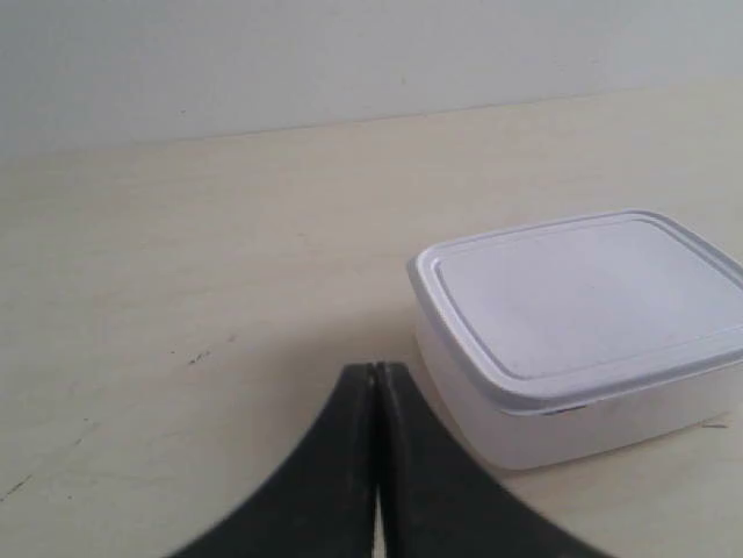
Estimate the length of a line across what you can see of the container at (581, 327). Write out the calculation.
Real span: about 14.3 cm
Edges: (566, 220), (605, 450)
Span in pixels = sqrt((605 - 566)^2 + (450 - 220)^2) = 233 px
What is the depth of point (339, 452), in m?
0.081
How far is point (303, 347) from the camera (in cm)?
37.7
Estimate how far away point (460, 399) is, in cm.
30.5
